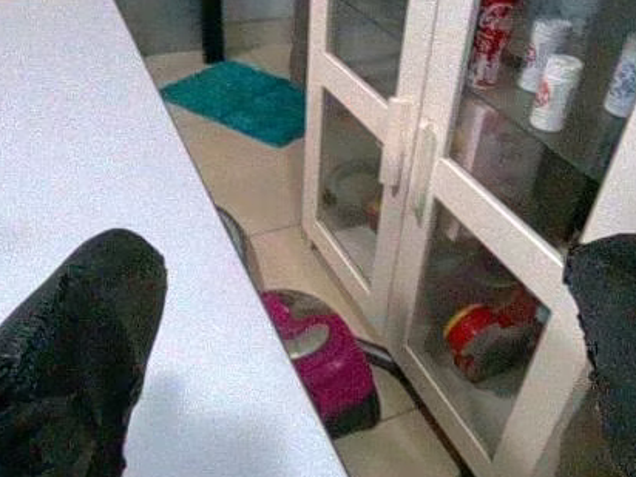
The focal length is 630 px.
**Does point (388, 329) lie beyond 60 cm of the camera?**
Yes.

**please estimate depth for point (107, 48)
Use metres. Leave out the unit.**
0.508

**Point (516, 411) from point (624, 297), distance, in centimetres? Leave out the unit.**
75.4

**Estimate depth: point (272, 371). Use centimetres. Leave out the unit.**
28.3

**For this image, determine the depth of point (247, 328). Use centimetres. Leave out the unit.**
30.2

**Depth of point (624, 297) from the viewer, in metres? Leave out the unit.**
0.085

